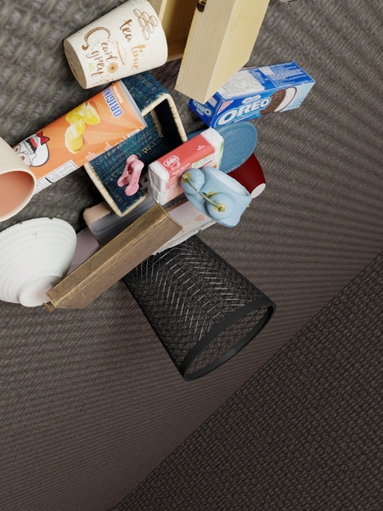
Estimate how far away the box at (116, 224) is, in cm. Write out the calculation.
Edges: (92, 235), (206, 216)
Real size ~ 18.6 cm
Apparent size = sqrt((206 - 92)**2 + (235 - 216)**2) = 116 px
Focal length ~ 650 px
Depth = focal length * real size / apparent size = 650 * 18.6 / 116 = 104.2 cm
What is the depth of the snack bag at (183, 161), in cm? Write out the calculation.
Edges: (147, 189), (223, 142)
Real size ~ 12.7 cm
Apparent size = sqrt((223 - 147)**2 + (189 - 142)**2) = 89 px
Depth = focal length * real size / apparent size = 650 * 12.7 / 89 = 92.8 cm
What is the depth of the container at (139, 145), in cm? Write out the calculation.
Edges: (167, 91), (96, 188)
Real size ~ 16.7 cm
Apparent size = sqrt((167 - 96)**2 + (188 - 91)**2) = 120 px
Depth = focal length * real size / apparent size = 650 * 16.7 / 120 = 90.5 cm
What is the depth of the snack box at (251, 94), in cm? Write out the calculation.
Edges: (190, 109), (313, 78)
Real size ~ 19.9 cm
Apparent size = sqrt((313 - 190)**2 + (109 - 78)**2) = 127 px
Depth = focal length * real size / apparent size = 650 * 19.9 / 127 = 101.9 cm
